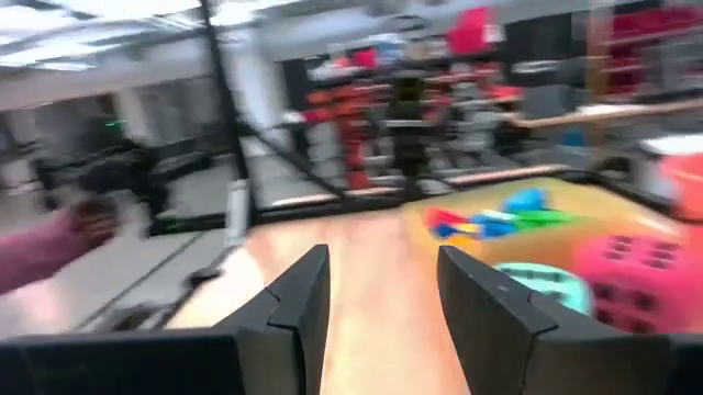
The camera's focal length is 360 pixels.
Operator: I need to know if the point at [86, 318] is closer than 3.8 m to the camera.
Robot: Yes
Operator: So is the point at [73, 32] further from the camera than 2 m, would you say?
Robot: Yes
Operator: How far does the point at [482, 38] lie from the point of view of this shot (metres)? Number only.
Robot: 2.06
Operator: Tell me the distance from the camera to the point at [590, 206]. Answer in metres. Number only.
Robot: 0.51
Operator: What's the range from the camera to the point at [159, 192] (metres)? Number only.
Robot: 0.80
